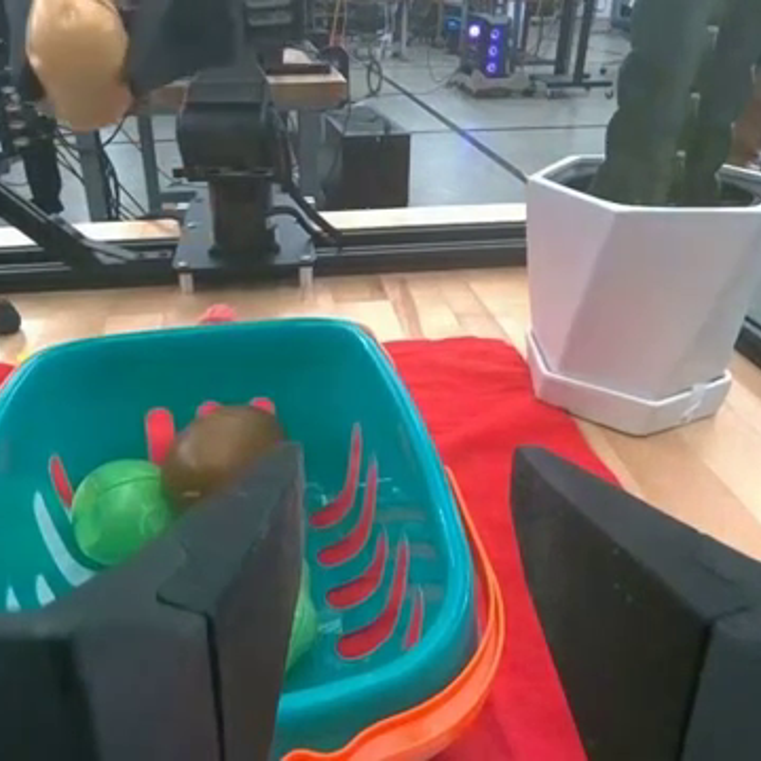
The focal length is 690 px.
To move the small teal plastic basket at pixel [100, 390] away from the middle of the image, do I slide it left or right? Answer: left
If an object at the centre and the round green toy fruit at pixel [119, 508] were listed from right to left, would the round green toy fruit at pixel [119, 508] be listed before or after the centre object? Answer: after
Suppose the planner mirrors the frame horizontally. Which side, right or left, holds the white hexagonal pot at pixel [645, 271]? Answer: left
